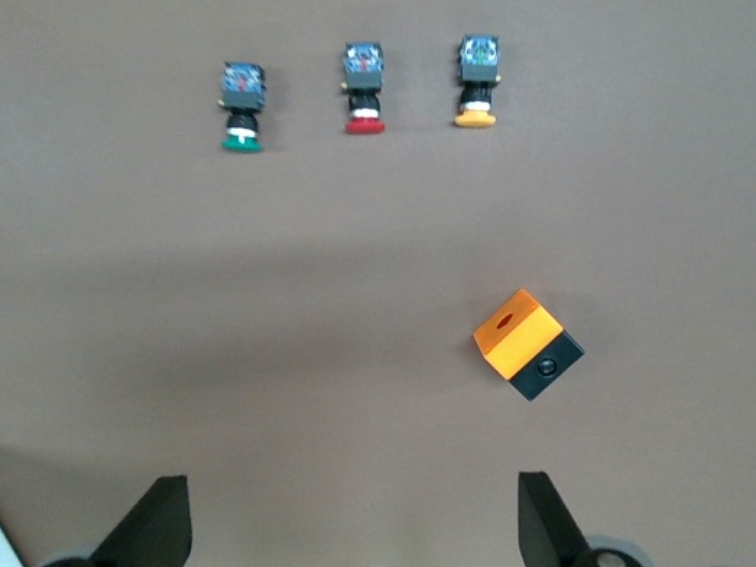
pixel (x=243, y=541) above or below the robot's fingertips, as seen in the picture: Below.
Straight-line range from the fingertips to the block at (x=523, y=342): 15 inches.
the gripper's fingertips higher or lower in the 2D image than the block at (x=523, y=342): Lower.
